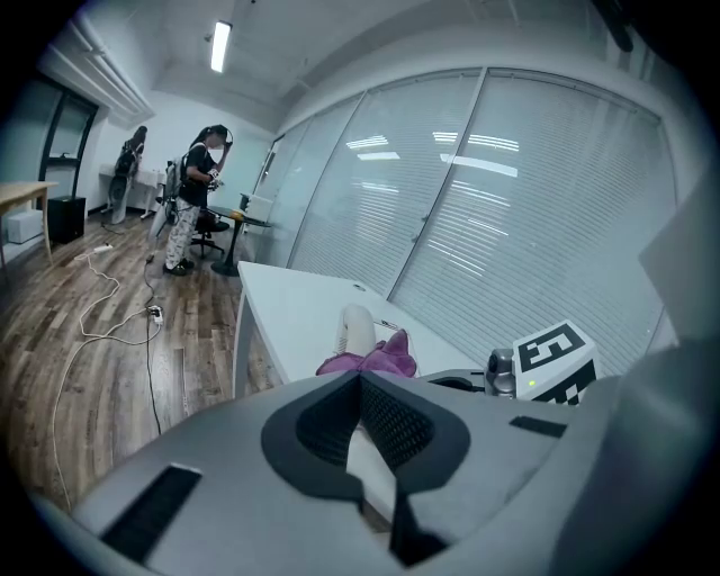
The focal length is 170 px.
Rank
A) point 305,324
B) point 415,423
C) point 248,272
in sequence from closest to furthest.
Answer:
point 415,423, point 305,324, point 248,272

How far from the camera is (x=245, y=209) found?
1.594m

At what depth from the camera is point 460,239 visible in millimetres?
642

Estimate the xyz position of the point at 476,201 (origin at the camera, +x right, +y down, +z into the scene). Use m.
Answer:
(0.503, -0.362, 0.597)

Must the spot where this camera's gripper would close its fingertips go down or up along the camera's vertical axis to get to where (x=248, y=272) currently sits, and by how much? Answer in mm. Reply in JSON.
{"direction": "up", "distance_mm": 94}

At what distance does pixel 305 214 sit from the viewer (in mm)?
1433

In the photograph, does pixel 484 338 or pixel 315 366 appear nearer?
pixel 315 366

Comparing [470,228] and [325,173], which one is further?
[325,173]

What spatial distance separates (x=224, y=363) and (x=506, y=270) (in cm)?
153.3

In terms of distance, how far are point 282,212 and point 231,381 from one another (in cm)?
174.8

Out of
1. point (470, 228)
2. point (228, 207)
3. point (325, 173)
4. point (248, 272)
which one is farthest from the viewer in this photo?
point (228, 207)

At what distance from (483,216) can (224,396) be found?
1517mm

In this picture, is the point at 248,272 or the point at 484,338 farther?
the point at 484,338

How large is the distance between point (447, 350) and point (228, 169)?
4551 millimetres

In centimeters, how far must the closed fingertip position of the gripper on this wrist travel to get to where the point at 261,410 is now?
7.1

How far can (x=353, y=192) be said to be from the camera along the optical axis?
1.060 metres

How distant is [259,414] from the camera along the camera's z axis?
62 millimetres

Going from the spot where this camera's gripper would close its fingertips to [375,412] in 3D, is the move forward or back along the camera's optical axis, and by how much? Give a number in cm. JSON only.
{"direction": "back", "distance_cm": 2.7}

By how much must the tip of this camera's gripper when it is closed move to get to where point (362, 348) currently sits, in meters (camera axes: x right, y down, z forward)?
(-0.001, 0.039, 0.138)

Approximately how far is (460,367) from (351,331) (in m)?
0.423

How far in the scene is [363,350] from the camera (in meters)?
0.245

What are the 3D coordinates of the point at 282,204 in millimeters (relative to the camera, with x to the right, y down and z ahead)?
(-902, -995, 1839)

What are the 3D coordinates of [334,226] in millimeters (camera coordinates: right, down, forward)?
(-164, -422, 1151)

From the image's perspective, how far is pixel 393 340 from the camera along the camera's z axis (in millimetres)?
234

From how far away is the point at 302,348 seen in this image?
0.278 metres

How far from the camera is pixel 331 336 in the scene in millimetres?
347

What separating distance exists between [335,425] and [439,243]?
77.2 cm
